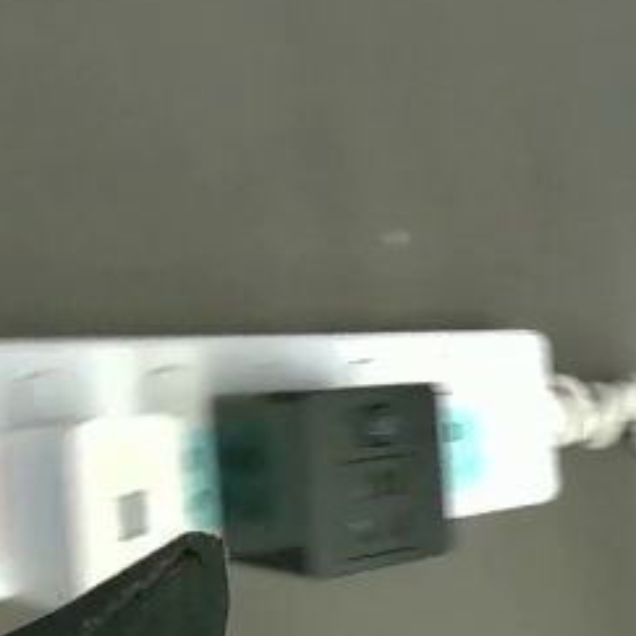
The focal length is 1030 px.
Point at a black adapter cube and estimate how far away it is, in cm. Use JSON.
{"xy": [328, 472], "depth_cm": 31.6}
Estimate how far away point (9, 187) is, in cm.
34.2
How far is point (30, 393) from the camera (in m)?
0.315
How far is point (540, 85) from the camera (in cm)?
51.9
